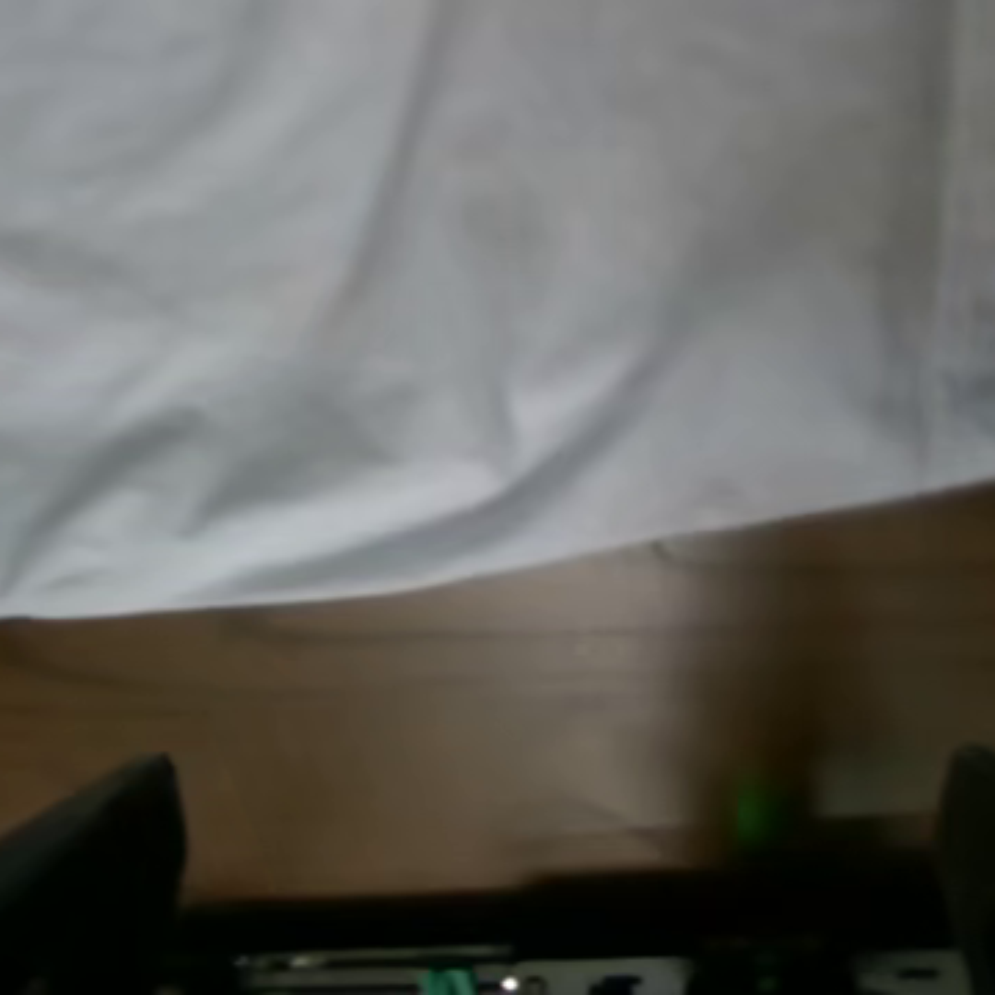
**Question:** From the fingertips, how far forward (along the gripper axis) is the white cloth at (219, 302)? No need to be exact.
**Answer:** ~168 millimeters

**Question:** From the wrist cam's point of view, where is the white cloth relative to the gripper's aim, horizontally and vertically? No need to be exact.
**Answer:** 91 millimeters to the left, 18 millimeters up

